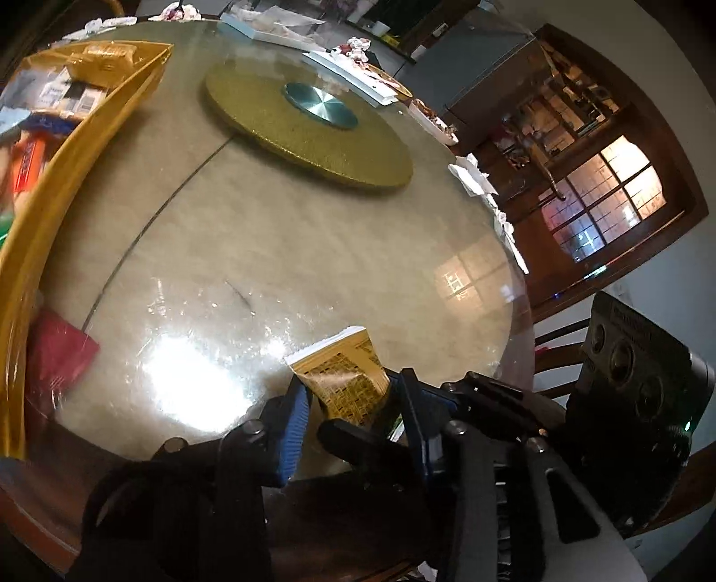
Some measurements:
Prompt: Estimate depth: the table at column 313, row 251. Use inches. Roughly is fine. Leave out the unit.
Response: 8

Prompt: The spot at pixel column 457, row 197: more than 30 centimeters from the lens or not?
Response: Yep.

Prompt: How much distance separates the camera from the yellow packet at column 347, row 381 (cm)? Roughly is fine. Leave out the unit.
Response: 11

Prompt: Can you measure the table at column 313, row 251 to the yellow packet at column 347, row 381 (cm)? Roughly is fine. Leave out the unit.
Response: 12

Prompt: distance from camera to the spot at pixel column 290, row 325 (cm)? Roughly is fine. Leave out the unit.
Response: 17

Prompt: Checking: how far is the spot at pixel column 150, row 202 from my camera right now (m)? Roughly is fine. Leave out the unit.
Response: 0.14

